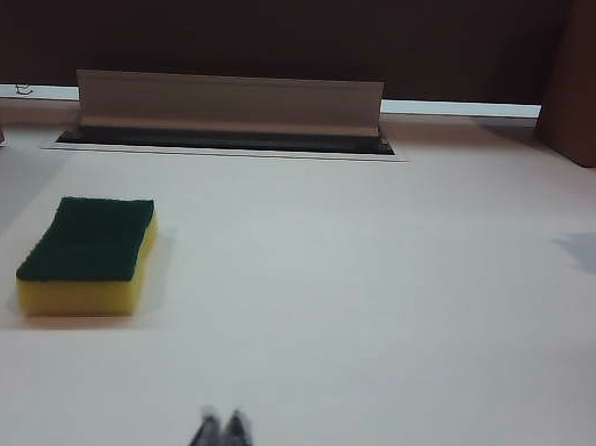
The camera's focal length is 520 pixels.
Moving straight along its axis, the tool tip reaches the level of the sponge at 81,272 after 7.6 in.
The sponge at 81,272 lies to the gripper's left.
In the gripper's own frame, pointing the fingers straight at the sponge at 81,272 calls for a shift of 4.5 in to the left and 4.5 in down.
